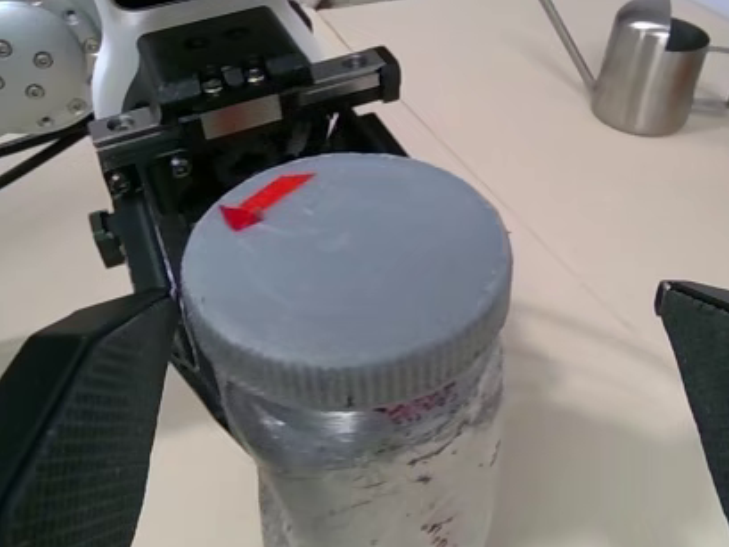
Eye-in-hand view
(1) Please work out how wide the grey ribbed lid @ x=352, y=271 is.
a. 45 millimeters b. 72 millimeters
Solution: a
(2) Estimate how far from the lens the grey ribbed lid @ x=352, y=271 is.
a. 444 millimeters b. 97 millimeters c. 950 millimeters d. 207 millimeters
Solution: b
